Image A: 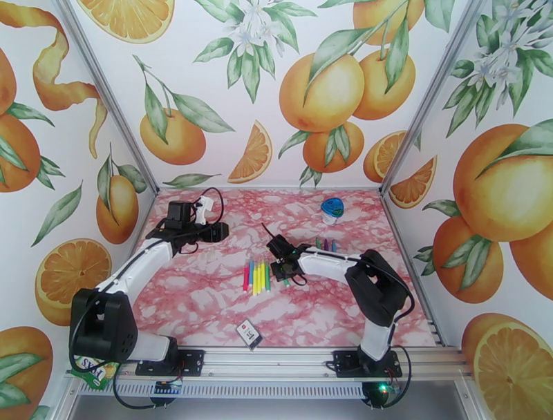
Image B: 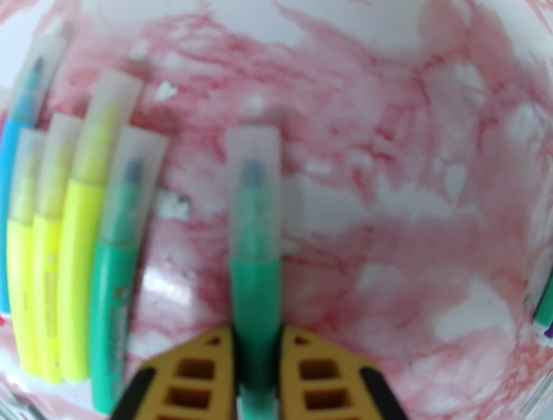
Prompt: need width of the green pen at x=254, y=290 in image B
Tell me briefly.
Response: Looks like 1.5 centimetres.

